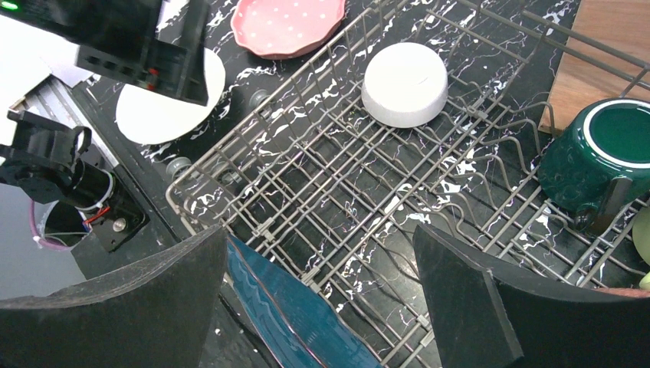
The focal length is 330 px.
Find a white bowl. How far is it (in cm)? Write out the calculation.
Location: (405, 80)
Endpoints: (404, 42), (404, 127)
Apparent size = 127 - 42 = 85 px
Physical size: about 10.5 cm
Distance from the camera = focal length * physical size / apparent size = 330 * 10.5 / 85 = 40.8 cm
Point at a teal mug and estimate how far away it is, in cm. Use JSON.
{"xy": [594, 165], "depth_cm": 28.1}
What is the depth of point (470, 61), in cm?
45.3
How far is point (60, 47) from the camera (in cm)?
61.7
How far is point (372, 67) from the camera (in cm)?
41.0
